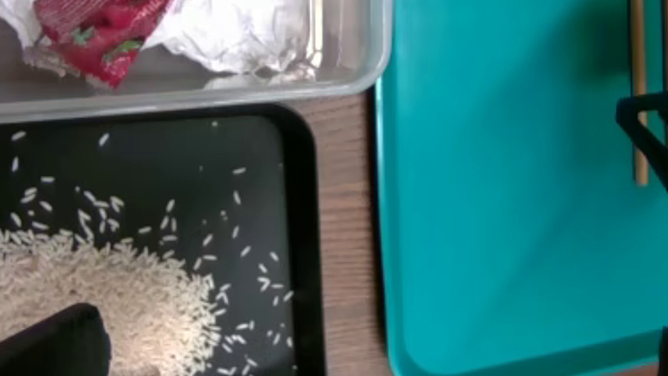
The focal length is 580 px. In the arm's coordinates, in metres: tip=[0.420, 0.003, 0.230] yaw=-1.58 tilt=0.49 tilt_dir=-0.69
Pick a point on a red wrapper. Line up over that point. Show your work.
Red wrapper: pixel (102, 11)
Spot straight below the gripper: (248, 159)
Gap right in the image ~ -0.064 m
Gap up in the image ~ 0.071 m
Image right, in the arm's axes = (cos(yaw), sin(yaw)) = (cos(-1.58), sin(-1.58)) = (-0.009, -1.000)
Image up, in the arm's axes = (-sin(yaw), cos(yaw)) = (1.000, -0.009)
Move = gap right * image right + gap up * image up = -0.064 * (-0.009, -1.000) + 0.071 * (1.000, -0.009) = (0.072, 0.063) m
Target = tip + move = (0.420, 0.003) + (0.072, 0.063) = (0.492, 0.066) m
Distance to move = sqrt(0.072**2 + 0.063**2) = 0.096 m
Already lined up (within 0.02 m)? 0.096 >= 0.02, so no
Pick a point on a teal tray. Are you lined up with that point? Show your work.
Teal tray: pixel (549, 261)
Spot straight below the gripper: (248, 159)
Gap right in the image ~ 0.196 m
Gap up in the image ~ -0.075 m
Image right, in the arm's axes = (cos(yaw), sin(yaw)) = (cos(-1.58), sin(-1.58)) = (-0.009, -1.000)
Image up, in the arm's axes = (-sin(yaw), cos(yaw)) = (1.000, -0.009)
Move = gap right * image right + gap up * image up = 0.196 * (-0.009, -1.000) + (-0.075) * (1.000, -0.009) = (-0.077, -0.195) m
Target = tip + move = (0.420, 0.003) + (-0.077, -0.195) = (0.343, -0.192) m
Distance to move = sqrt((-0.077)**2 + (-0.195)**2) = 0.210 m
Lined up (within 0.02 m)? 0.210 >= 0.02, so no
